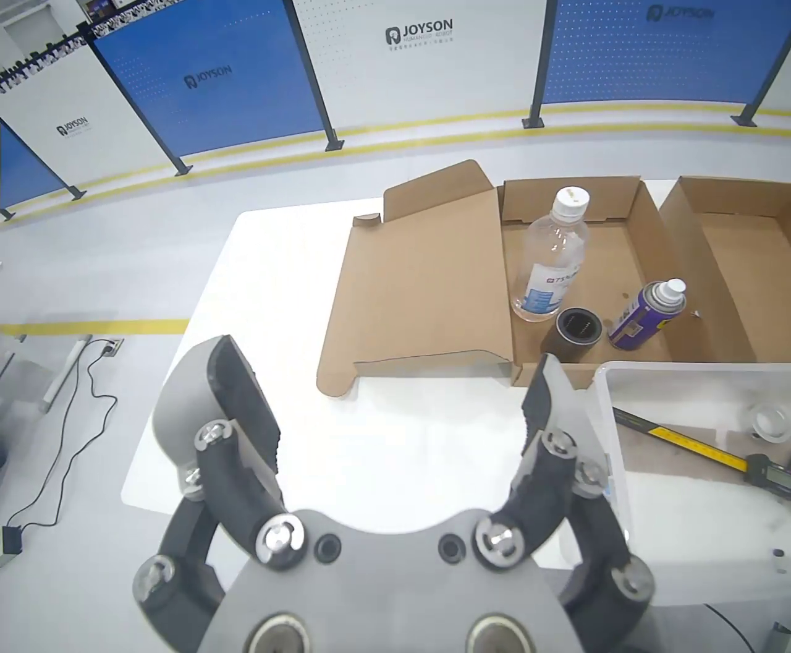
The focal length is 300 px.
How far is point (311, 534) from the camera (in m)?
0.06
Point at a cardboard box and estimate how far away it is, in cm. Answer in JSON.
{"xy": [429, 271], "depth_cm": 44.7}
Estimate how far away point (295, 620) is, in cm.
4.9
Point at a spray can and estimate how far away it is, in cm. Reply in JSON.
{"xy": [663, 300], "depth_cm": 29.7}
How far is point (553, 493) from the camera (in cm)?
7.3
